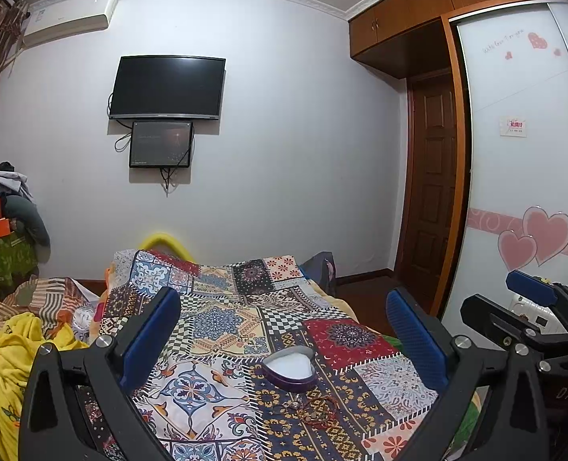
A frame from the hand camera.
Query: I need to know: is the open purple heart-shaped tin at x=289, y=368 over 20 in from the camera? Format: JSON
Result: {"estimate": false}
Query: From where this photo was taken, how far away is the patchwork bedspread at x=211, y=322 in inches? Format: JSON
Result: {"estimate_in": 20.9}
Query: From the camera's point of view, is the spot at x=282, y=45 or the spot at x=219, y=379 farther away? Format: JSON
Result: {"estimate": "spot at x=282, y=45"}
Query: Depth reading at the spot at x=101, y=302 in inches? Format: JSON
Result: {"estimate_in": 23.9}
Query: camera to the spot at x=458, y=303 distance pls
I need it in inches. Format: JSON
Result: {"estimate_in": 40.8}
